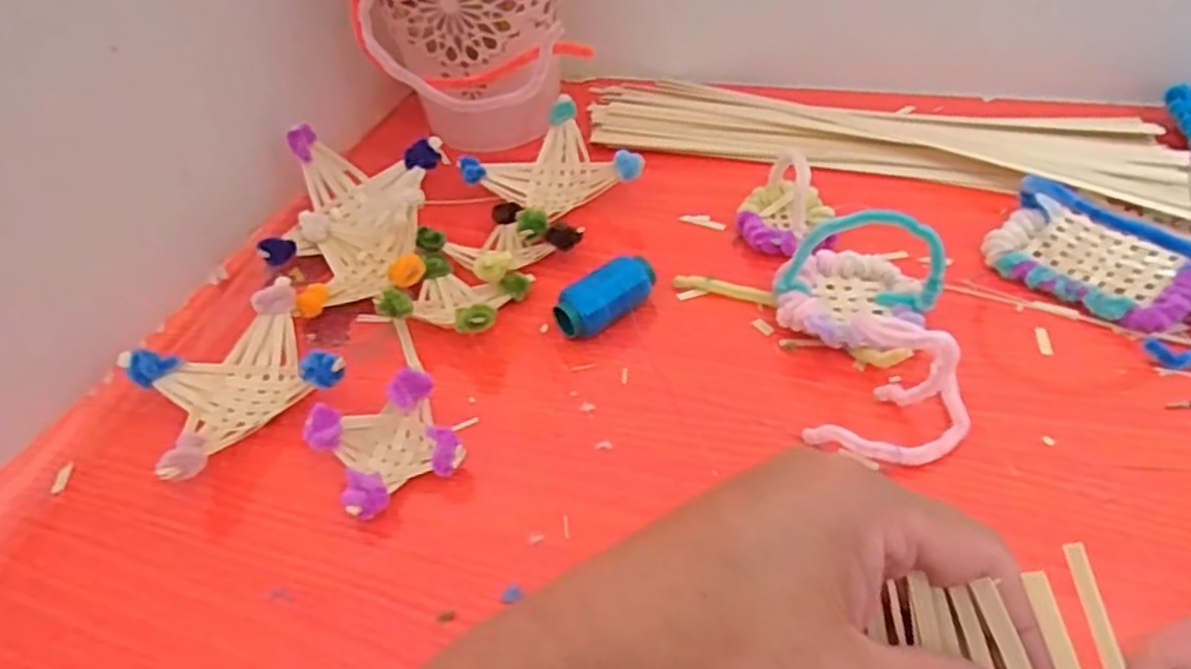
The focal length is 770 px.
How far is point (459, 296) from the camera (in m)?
0.383
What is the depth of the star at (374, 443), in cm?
33.4
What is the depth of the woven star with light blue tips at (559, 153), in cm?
45.9
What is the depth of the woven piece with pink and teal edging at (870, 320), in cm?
34.8
